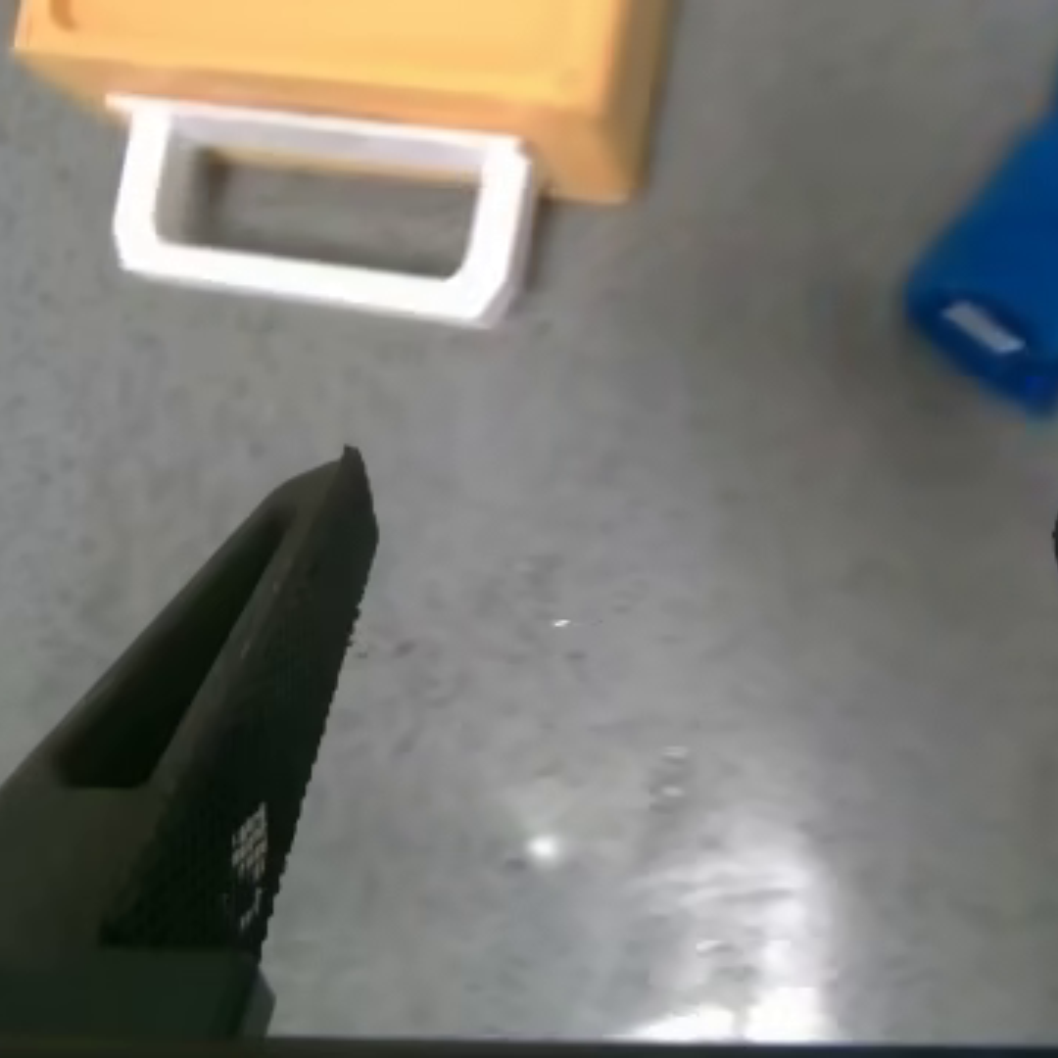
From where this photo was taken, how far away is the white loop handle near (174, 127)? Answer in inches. 13.0
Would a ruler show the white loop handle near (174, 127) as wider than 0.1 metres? No
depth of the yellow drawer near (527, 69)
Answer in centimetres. 27.7
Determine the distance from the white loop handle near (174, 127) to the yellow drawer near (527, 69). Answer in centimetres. 14.1
